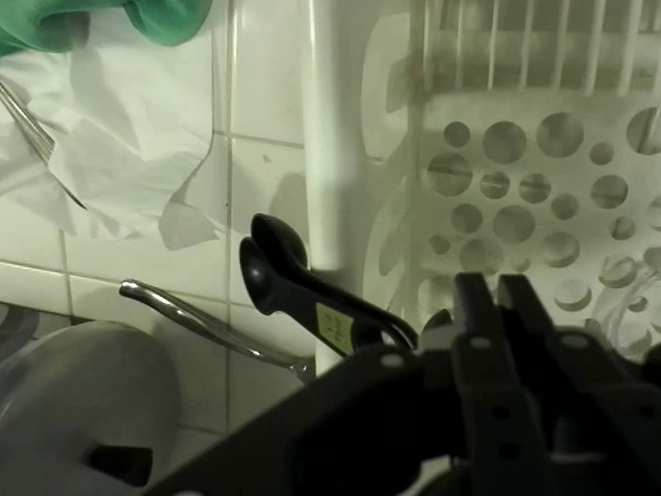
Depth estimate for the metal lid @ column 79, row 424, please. 367 mm
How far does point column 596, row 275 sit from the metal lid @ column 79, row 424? 300 mm
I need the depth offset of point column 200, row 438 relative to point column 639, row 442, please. 387 mm
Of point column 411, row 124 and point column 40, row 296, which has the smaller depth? point column 411, row 124
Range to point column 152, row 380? 419 mm
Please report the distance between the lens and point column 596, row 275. 337 mm
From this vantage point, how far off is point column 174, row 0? 317 mm
